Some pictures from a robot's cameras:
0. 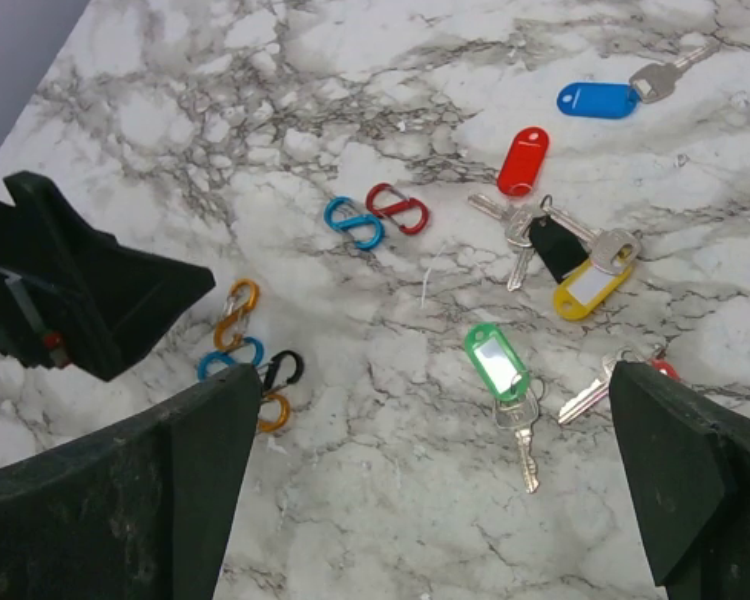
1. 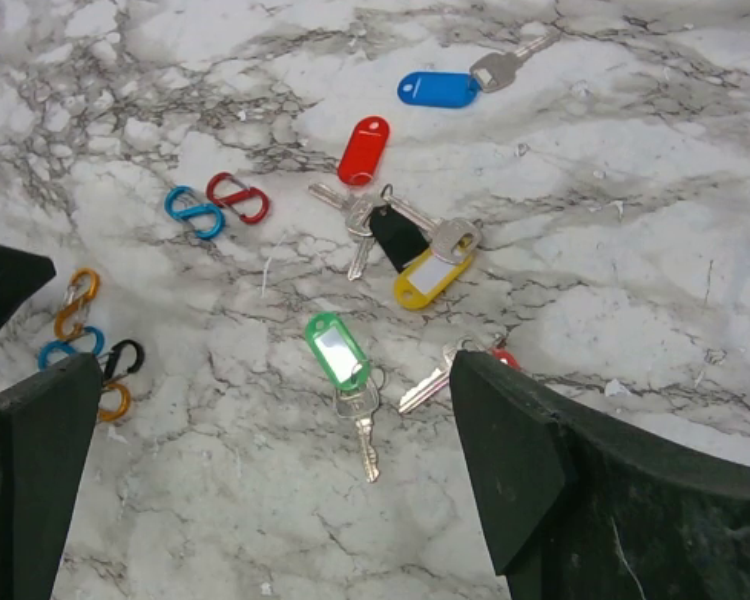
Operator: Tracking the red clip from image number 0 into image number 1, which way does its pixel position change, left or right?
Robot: left
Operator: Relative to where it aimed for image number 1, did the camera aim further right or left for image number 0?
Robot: left
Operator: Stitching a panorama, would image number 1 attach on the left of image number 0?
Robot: no
